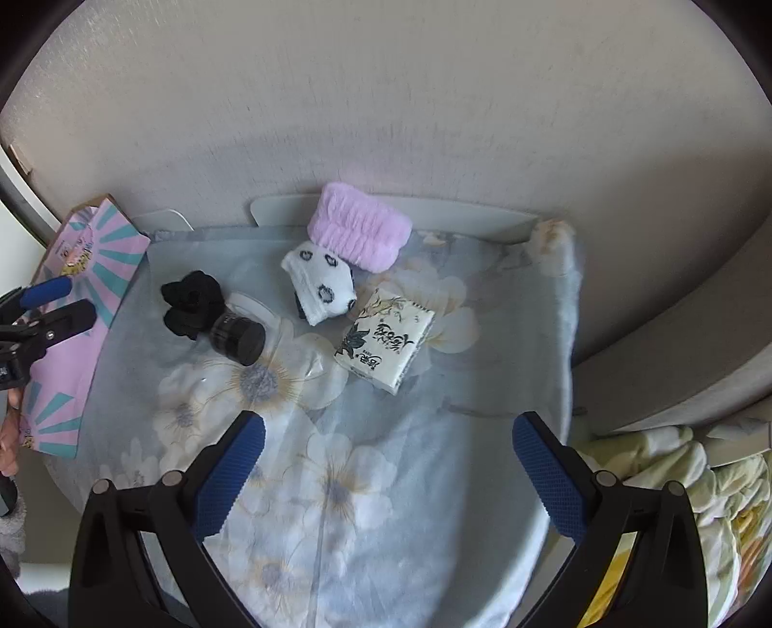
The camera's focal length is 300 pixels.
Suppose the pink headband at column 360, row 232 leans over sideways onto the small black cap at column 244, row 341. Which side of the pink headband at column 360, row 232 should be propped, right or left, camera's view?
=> left
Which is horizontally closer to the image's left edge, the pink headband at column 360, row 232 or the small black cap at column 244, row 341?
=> the small black cap
